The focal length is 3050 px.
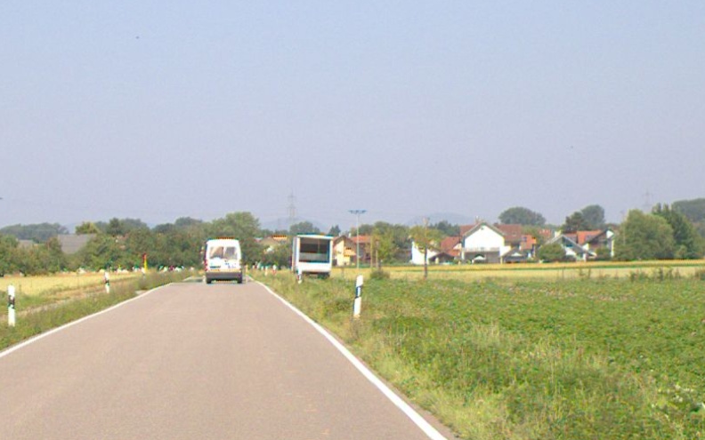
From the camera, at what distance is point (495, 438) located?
25.3 meters

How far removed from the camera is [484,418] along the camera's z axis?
90.6 feet

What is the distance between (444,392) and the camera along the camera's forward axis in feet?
107

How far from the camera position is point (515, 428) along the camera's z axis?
24767mm
